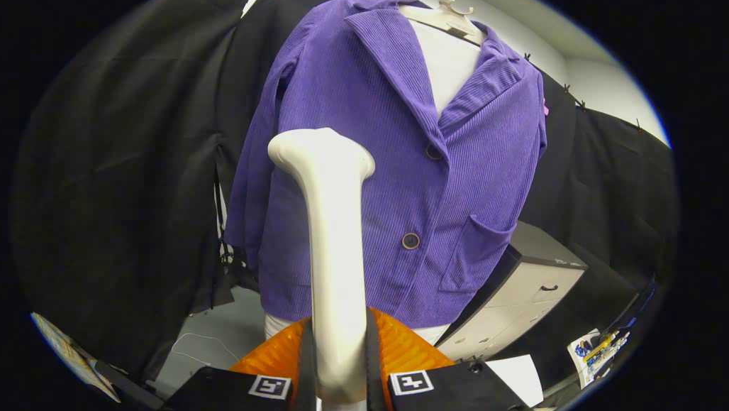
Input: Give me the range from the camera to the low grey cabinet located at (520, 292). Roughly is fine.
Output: That's 44 centimetres.
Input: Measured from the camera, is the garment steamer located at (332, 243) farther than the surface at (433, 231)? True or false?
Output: false
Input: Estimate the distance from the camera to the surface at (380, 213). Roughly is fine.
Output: Estimated at 29 centimetres.
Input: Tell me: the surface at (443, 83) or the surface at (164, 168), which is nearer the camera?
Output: The surface at (443, 83), it seems.
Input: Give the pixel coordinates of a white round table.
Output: I don't see any white round table in this image.
